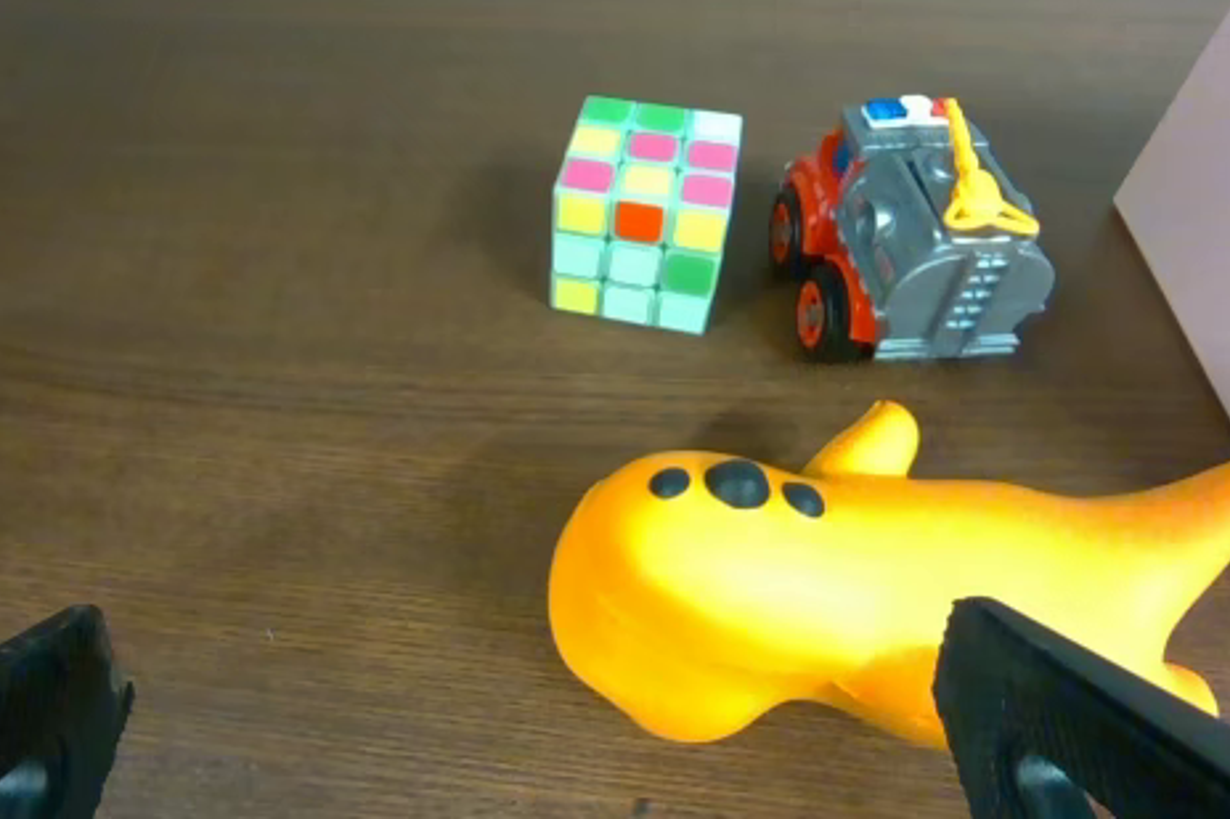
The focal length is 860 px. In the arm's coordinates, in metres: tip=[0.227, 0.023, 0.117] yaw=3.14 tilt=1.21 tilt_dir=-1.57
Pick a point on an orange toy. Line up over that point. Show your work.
Orange toy: at (854, 595)
Spot straight below the gripper: below the image
Gap right in the image ≈ 0.064 m
Gap up in the image ≈ 0.043 m
Image right, in the arm's axes = (cos(yaw), sin(yaw)) = (cos(3.14), sin(3.14)) = (-1.000, 0.002)
Image up, in the arm's axes = (-sin(yaw), cos(yaw)) = (-0.002, -1.000)
Move = gap right × image right + gap up × image up = 0.064 × (-1.000, 0.002) + 0.043 × (-0.002, -1.000) = (-0.064, -0.043) m
Goal = tip + move = (0.227, 0.023) + (-0.064, -0.043) = (0.163, -0.020) m
Distance to move = √((-0.064)² + (-0.043)²) = 0.077 m
Already lined up (within 0.02 m)? 0.077 ≥ 0.02, so no
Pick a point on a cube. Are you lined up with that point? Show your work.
Cube: at (642, 213)
Spot straight below the gripper: below the image
Gap right in the image ≈ 0.032 m
Gap up in the image ≈ 0.181 m
Image right, in the arm's axes = (cos(yaw), sin(yaw)) = (cos(3.14), sin(3.14)) = (-1.000, 0.002)
Image up, in the arm's axes = (-sin(yaw), cos(yaw)) = (-0.002, -1.000)
Move = gap right × image right + gap up × image up = 0.032 × (-1.000, 0.002) + 0.181 × (-0.002, -1.000) = (-0.032, -0.181) m
Goal = tip + move = (0.227, 0.023) + (-0.032, -0.181) = (0.195, -0.158) m
Distance to move = √((-0.032)² + (-0.181)²) = 0.184 m
Lined up (within 0.02 m)? 0.184 ≥ 0.02, so no
